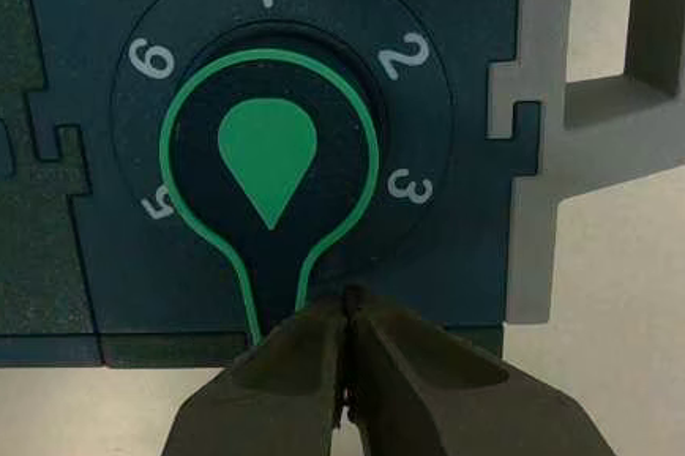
[request] For my lab report, what is the width of the knob?
[reply] Roughly 4.1 cm
[request] So how far away from us is the knob in this picture?
[reply] Roughly 12.6 cm
